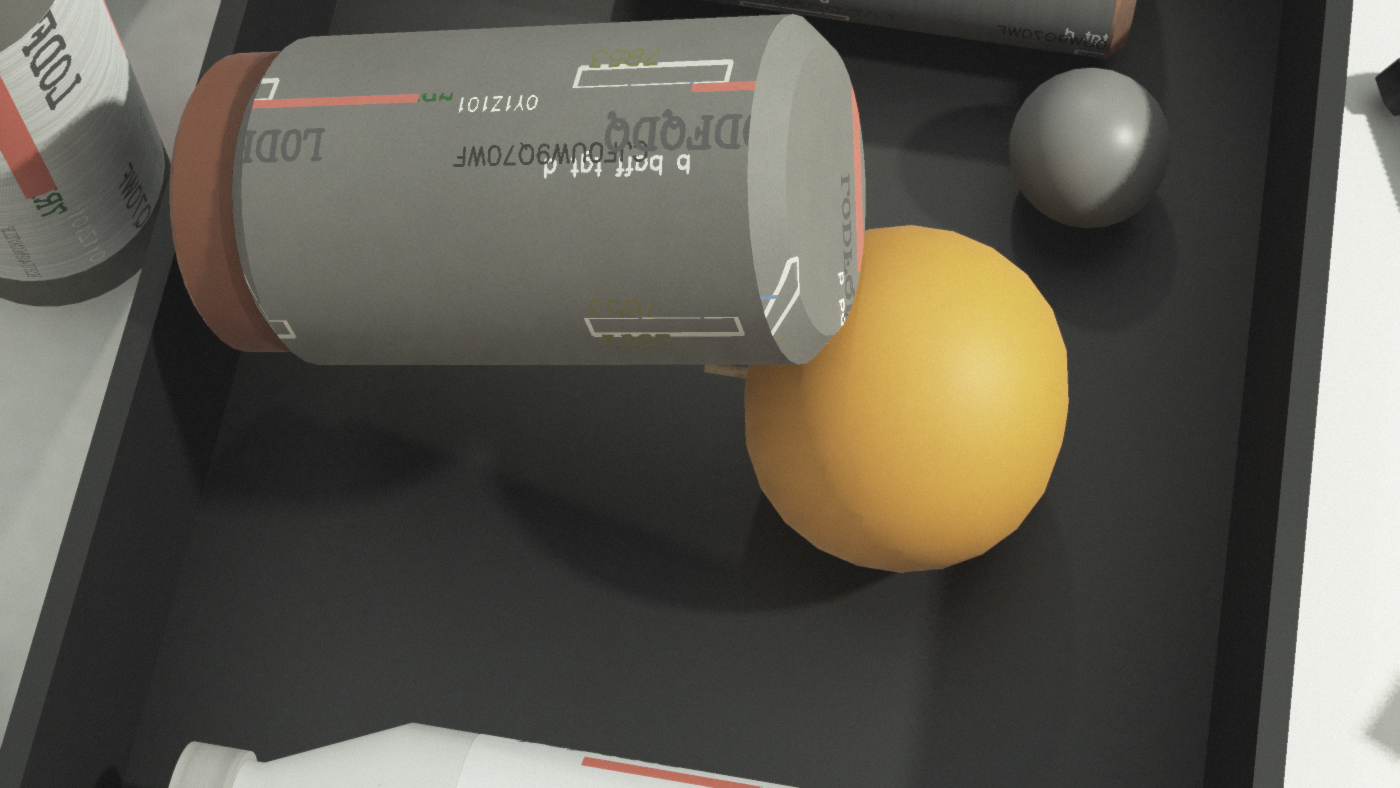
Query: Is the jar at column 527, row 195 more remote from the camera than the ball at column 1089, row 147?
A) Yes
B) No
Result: B
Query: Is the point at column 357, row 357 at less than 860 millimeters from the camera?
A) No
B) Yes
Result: B
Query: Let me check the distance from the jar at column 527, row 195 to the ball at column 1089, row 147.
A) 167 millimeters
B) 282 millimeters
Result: A
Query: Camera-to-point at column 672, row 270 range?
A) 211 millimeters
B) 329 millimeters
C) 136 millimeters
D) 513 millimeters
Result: D
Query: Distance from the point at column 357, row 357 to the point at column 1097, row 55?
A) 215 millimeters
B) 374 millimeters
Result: A
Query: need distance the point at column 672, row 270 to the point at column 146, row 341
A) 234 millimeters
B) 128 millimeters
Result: B
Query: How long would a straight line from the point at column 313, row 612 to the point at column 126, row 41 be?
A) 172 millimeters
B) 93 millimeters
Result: A
